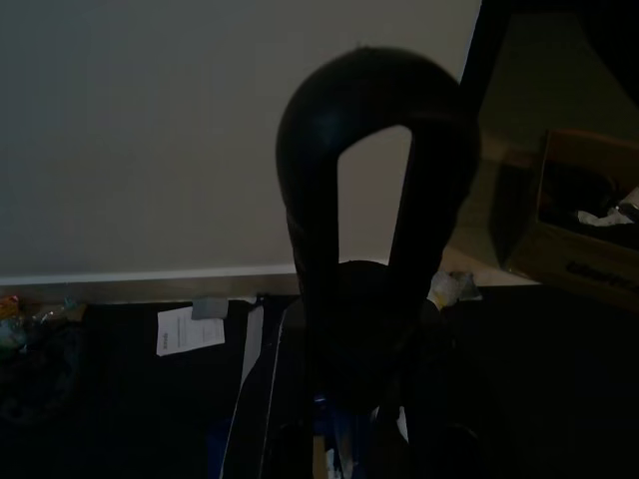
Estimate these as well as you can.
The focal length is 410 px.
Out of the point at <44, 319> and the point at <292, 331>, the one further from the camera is the point at <44, 319>.
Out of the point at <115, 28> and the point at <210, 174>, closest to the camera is the point at <115, 28>.
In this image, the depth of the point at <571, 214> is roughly 85 cm.
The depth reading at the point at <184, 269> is 81 cm.
